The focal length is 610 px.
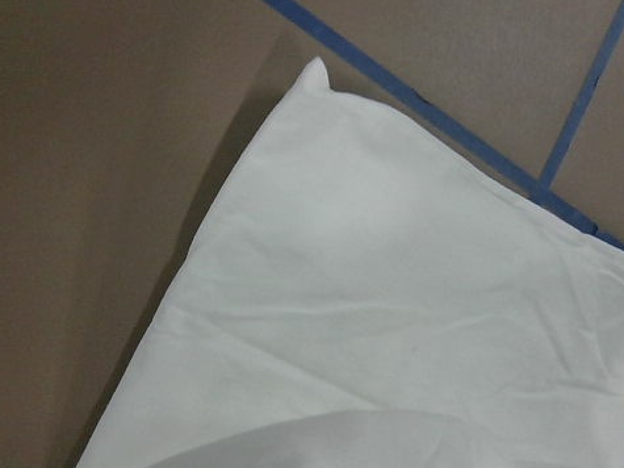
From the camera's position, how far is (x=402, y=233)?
0.329 meters

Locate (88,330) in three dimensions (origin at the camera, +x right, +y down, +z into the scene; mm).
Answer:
(-98, 42, 269)

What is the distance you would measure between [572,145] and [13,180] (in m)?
0.297

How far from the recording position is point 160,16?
0.927ft

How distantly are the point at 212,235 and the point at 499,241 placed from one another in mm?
165

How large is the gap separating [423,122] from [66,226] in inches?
7.24

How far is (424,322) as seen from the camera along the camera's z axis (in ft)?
1.074

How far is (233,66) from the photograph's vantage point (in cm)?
29.3

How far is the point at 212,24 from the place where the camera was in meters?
0.290

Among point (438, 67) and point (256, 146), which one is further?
point (438, 67)

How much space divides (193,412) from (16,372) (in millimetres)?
77

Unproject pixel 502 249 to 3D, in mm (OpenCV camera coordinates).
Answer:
(109, 9, 346)

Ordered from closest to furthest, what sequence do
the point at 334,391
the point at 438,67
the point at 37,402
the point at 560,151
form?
the point at 37,402 < the point at 334,391 < the point at 438,67 < the point at 560,151

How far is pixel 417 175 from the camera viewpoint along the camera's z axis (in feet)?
1.081

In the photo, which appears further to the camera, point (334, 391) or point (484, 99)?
point (484, 99)

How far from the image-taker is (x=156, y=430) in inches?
10.67

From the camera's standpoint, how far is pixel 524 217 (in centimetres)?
34.3

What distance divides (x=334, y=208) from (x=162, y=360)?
0.113m

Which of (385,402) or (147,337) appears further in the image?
(385,402)

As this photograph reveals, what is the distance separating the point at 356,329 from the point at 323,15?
0.524 ft

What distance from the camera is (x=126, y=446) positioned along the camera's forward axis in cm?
26.7

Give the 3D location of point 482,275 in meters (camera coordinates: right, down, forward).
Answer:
(0.097, 0.023, 0.344)

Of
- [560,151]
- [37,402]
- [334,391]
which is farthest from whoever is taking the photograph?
[560,151]
